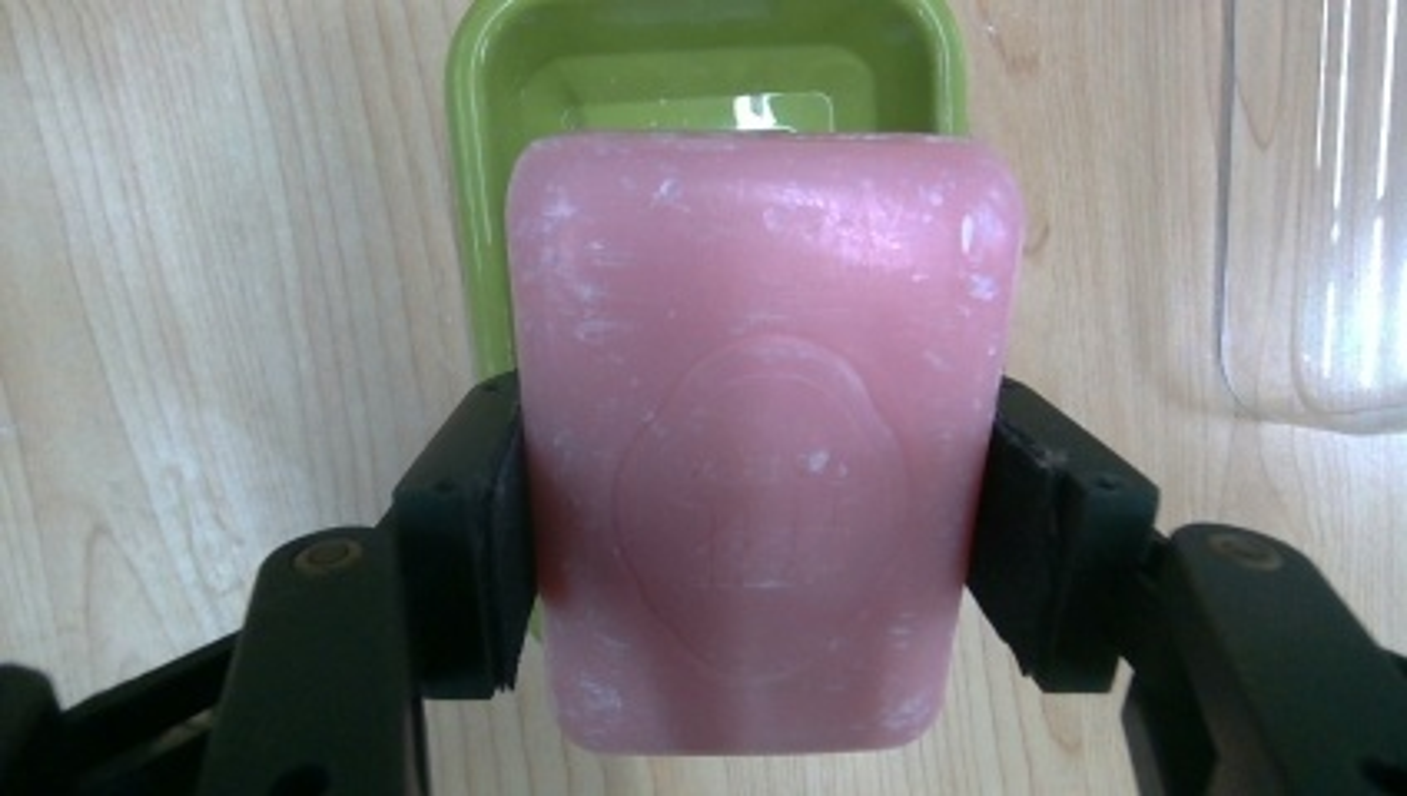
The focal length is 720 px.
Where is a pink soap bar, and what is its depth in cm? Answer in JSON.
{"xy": [764, 273], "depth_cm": 6.4}
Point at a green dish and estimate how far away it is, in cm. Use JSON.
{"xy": [565, 64], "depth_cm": 13.4}
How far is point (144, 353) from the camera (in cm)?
15.3
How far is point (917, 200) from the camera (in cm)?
6.2
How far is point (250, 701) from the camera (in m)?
0.049
